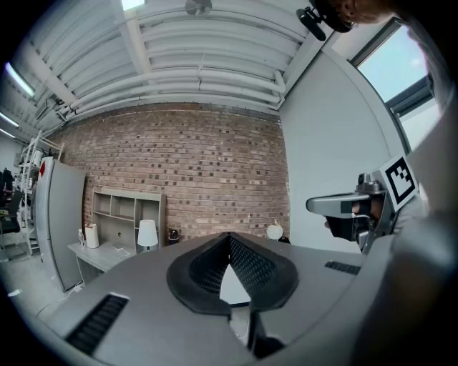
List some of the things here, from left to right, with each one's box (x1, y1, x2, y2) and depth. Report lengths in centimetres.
- white table lamp: [137, 220, 158, 250], 62.0 cm
- small black object: [168, 229, 179, 245], 81.9 cm
- white round object: [267, 219, 283, 240], 79.0 cm

